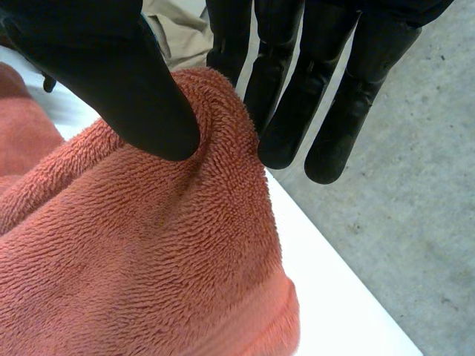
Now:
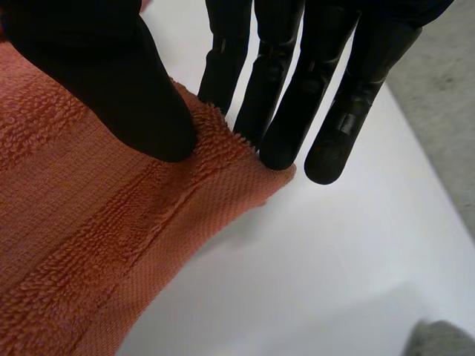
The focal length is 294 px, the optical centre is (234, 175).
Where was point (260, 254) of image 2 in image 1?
out of view
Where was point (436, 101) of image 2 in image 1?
[355, 241]
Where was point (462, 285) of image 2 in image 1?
out of view
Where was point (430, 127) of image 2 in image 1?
[357, 259]
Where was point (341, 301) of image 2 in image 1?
out of view
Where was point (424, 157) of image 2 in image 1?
[360, 283]
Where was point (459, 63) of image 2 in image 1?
[360, 216]
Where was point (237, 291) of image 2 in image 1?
out of view
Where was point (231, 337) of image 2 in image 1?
out of view
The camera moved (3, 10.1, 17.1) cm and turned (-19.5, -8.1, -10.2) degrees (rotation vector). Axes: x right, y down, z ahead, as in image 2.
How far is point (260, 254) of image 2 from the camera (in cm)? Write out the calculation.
Same point in image 1: out of view, so can't triangulate
Depth by eye ≈ 18.4 cm
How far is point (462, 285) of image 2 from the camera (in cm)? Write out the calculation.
Same point in image 1: out of view, so can't triangulate
Depth by eye ≈ 35.4 cm
